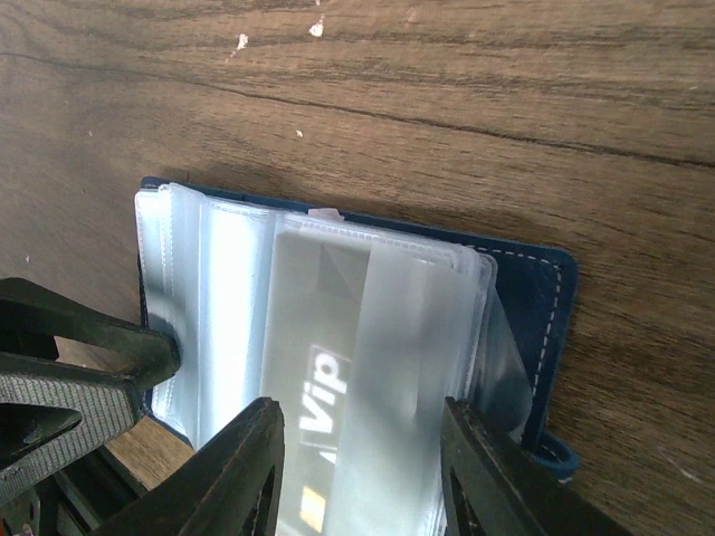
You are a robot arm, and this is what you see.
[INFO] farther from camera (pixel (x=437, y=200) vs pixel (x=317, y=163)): pixel (x=317, y=163)
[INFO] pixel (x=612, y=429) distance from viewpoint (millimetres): 91
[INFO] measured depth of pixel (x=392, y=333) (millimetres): 100
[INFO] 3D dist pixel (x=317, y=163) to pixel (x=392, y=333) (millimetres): 60
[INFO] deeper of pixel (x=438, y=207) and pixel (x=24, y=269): pixel (x=24, y=269)
